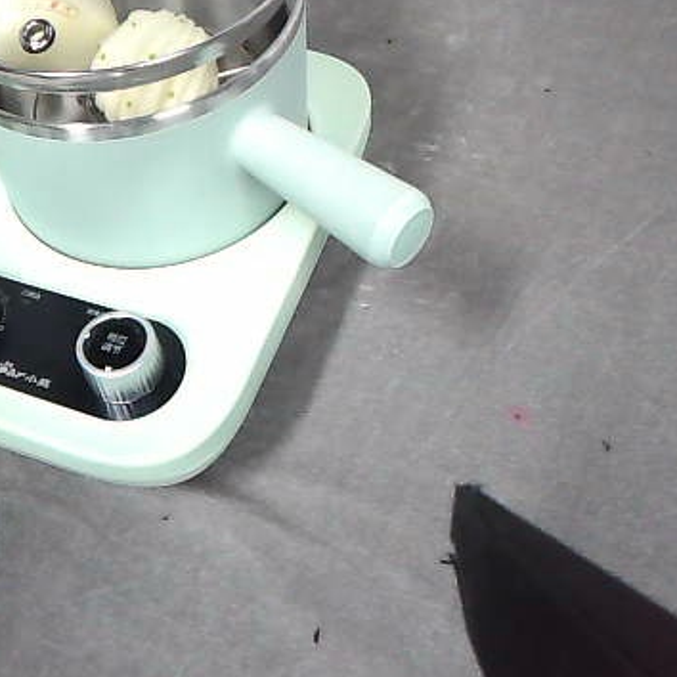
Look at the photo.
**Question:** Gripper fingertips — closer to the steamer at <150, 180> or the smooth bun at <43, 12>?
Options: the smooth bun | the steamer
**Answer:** the steamer

